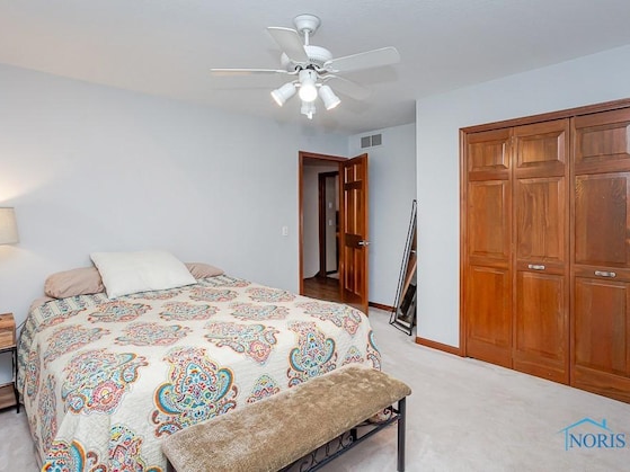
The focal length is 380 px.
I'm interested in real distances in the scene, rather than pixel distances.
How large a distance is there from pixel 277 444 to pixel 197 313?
3.56 ft

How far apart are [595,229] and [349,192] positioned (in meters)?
2.88

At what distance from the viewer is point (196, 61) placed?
9.04 feet

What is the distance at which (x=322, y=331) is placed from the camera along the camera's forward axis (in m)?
2.13

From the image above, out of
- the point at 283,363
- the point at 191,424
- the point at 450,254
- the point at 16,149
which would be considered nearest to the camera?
the point at 191,424

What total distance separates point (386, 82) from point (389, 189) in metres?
1.95

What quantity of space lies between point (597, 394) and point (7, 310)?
4.28 meters

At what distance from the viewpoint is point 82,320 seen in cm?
224

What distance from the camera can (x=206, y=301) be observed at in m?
2.62

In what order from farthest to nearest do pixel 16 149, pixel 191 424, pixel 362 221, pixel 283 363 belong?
pixel 362 221
pixel 16 149
pixel 283 363
pixel 191 424

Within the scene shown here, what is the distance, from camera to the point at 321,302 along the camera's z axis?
2.53 m

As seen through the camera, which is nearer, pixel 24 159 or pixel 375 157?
pixel 24 159

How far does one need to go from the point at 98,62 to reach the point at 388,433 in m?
3.15

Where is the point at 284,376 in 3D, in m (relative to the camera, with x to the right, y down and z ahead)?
(-0.15, 0.70, 1.92)

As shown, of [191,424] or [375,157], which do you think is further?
[375,157]

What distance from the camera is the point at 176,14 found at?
6.91 feet

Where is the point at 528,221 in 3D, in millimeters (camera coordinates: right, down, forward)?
(1665, -114, 2967)

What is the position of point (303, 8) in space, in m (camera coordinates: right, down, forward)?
(-0.06, -1.20, 2.04)

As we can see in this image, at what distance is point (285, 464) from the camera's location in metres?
1.41

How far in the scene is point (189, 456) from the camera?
1.37m

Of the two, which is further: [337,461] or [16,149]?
[16,149]

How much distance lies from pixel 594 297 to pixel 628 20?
1744 mm

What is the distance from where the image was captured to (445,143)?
3.51m
